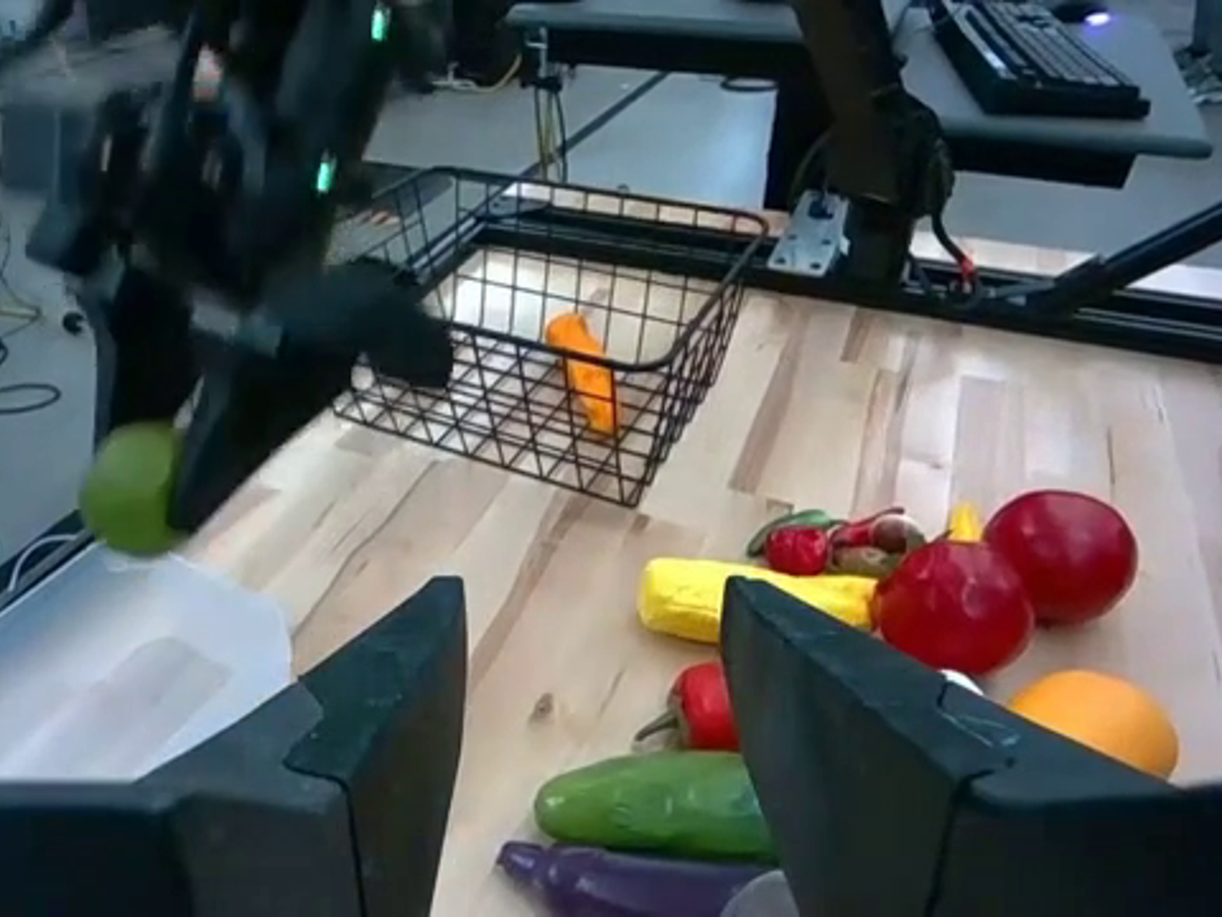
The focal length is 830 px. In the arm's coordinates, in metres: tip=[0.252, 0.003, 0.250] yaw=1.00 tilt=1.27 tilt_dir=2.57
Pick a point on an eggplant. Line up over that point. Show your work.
Eggplant: pixel (556, 874)
Where the gripper would land: below the image
Gap right in the image ~ 0.004 m
Gap up in the image ~ 0.081 m
Image right, in the arm's axes = (cos(yaw), sin(yaw)) = (cos(1.00), sin(1.00)) = (0.540, 0.841)
Image up, in the arm's axes = (-sin(yaw), cos(yaw)) = (-0.841, 0.540)
Move = gap right * image right + gap up * image up = 0.004 * (0.540, 0.841) + 0.081 * (-0.841, 0.540) = (-0.066, 0.047) m
New position = tip + move = (0.252, 0.003) + (-0.066, 0.047) = (0.186, 0.050) m
Distance to move = sqrt((-0.066)**2 + 0.047**2) = 0.081 m
Lined up before the move (within 0.02 m)? 0.081 >= 0.02, so no
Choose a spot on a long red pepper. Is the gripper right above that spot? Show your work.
Long red pepper: pixel (698, 714)
Where the gripper would land: below the image
Gap right in the image ~ 0.069 m
Gap up in the image ~ 0.149 m
Image right, in the arm's axes = (cos(yaw), sin(yaw)) = (cos(1.00), sin(1.00)) = (0.540, 0.841)
Image up, in the arm's axes = (-sin(yaw), cos(yaw)) = (-0.841, 0.540)
Move = gap right * image right + gap up * image up = 0.069 * (0.540, 0.841) + 0.149 * (-0.841, 0.540) = (-0.088, 0.138) m
New position = tip + move = (0.252, 0.003) + (-0.088, 0.138) = (0.164, 0.141) m
Distance to move = sqrt((-0.088)**2 + 0.138**2) = 0.164 m
Lined up (within 0.02 m)? 0.164 >= 0.02, so no
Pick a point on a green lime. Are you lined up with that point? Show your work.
Green lime: pixel (138, 457)
Where the gripper would land: below the image
Gap right in the image ~ -0.143 m
Gap up in the image ~ 0.151 m
Image right, in the arm's axes = (cos(yaw), sin(yaw)) = (cos(1.00), sin(1.00)) = (0.540, 0.841)
Image up, in the arm's axes = (-sin(yaw), cos(yaw)) = (-0.841, 0.540)
Move = gap right * image right + gap up * image up = -0.143 * (0.540, 0.841) + 0.151 * (-0.841, 0.540) = (-0.204, -0.039) m
New position = tip + move = (0.252, 0.003) + (-0.204, -0.039) = (0.048, -0.036) m
Distance to move = sqrt((-0.204)**2 + (-0.039)**2) = 0.208 m
Lined up (within 0.02 m)? 0.208 >= 0.02, so no
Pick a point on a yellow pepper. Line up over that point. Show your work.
Yellow pepper: pixel (681, 584)
Where the gripper would land: below the image
Gap right in the image ~ 0.070 m
Gap up in the image ~ 0.221 m
Image right, in the arm's axes = (cos(yaw), sin(yaw)) = (cos(1.00), sin(1.00)) = (0.540, 0.841)
Image up, in the arm's axes = (-sin(yaw), cos(yaw)) = (-0.841, 0.540)
Move = gap right * image right + gap up * image up = 0.070 * (0.540, 0.841) + 0.221 * (-0.841, 0.540) = (-0.148, 0.178) m
New position = tip + move = (0.252, 0.003) + (-0.148, 0.178) = (0.104, 0.181) m
Distance to move = sqrt((-0.148)**2 + 0.178**2) = 0.231 m
Lined up before the move (within 0.02 m)? 0.231 >= 0.02, so no
